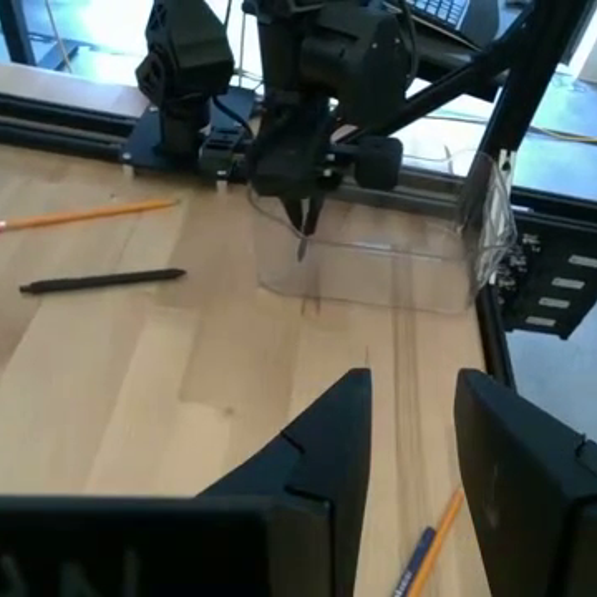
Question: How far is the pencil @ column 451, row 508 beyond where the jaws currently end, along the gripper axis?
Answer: about 10.1 inches

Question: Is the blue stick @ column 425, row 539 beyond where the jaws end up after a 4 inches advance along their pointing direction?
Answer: yes

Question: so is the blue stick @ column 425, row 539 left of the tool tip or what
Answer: no

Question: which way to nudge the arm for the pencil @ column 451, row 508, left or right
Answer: right

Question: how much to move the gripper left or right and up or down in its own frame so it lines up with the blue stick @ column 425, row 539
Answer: right: 1.4 inches and down: 10.2 inches

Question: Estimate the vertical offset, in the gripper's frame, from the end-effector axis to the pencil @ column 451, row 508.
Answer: down: 9.9 inches

